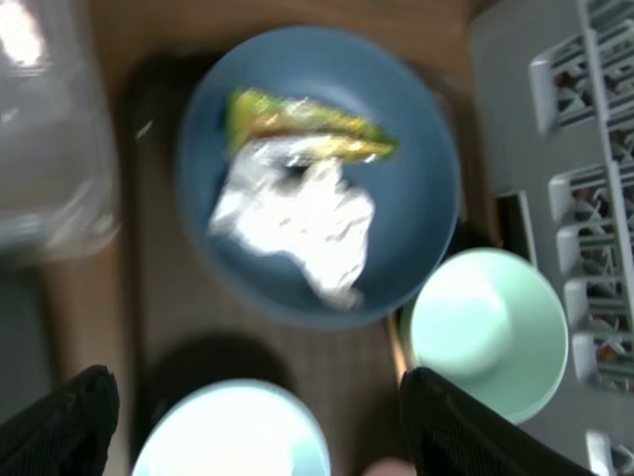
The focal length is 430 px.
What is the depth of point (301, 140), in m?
0.298
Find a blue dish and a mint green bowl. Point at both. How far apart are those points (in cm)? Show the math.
Blue dish: at (300, 61), depth: about 30.7 cm
Mint green bowl: at (485, 331), depth: about 34.6 cm
Gap across the image: about 25.4 cm
Depth gap = 34.6 - 30.7 = 3.9 cm
Total distance = sqrt(gap across the image^2 + depth gap^2) = sqrt(25.4^2 + 3.9^2) = 25.7 cm
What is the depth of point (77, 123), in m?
0.289
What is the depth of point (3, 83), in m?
0.279
